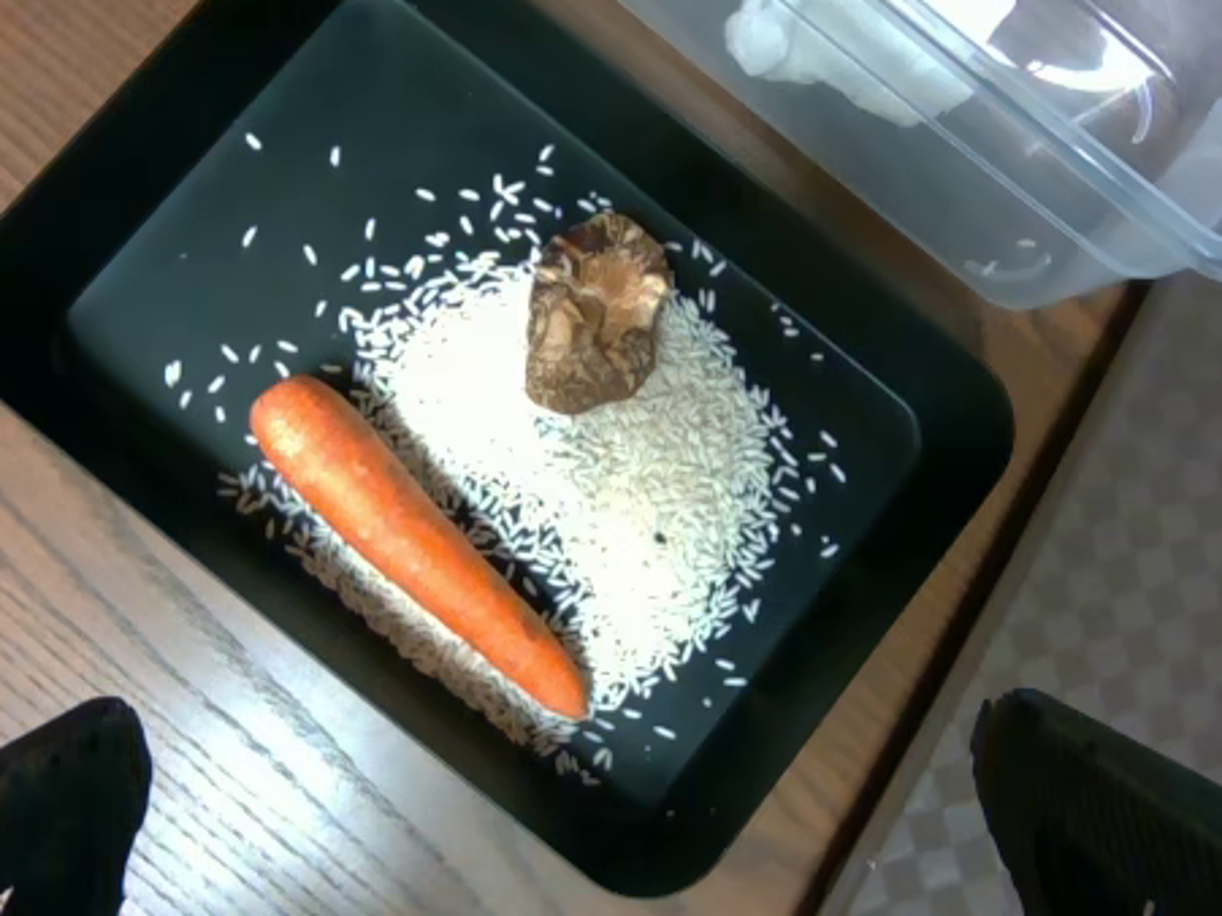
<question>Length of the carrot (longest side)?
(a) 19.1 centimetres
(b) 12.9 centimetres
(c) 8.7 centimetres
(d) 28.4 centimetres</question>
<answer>(b)</answer>
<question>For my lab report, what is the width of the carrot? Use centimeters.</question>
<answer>2.4 centimetres</answer>
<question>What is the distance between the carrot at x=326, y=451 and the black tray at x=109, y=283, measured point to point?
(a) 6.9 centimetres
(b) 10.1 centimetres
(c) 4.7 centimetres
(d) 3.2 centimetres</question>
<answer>(b)</answer>
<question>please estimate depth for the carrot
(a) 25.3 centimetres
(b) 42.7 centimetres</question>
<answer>(a)</answer>
